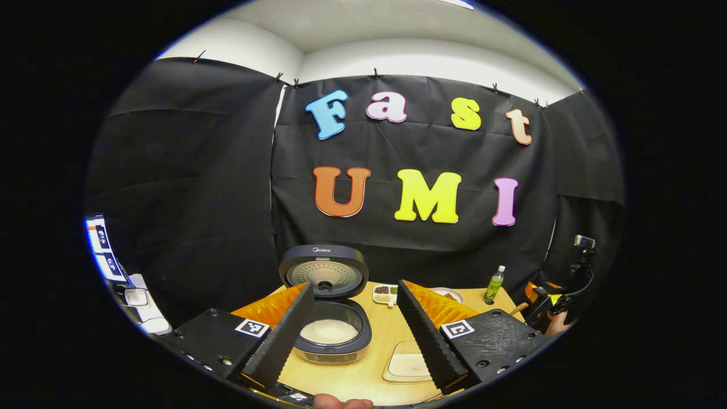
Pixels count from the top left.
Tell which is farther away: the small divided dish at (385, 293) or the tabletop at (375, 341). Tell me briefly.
The small divided dish is more distant.
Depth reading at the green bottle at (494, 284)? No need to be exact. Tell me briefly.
Roughly 54 cm.
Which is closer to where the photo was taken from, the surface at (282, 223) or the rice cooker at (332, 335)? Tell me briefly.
Closer: the rice cooker at (332, 335)
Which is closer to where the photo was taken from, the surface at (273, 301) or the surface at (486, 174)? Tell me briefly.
the surface at (273, 301)
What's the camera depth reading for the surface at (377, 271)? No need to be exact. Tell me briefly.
Close to 94 cm.
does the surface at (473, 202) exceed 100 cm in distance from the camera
No
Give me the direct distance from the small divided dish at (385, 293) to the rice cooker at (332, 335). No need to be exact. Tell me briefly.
roughly 36 cm
